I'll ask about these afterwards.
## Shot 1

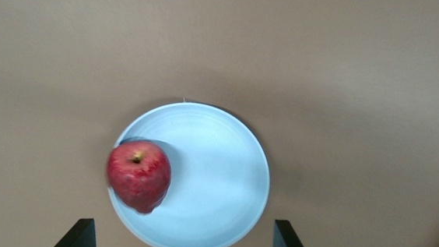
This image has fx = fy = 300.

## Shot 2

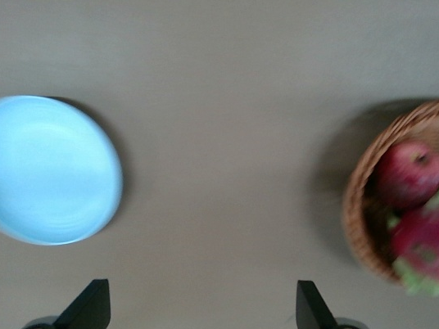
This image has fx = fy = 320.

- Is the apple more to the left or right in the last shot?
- Right.
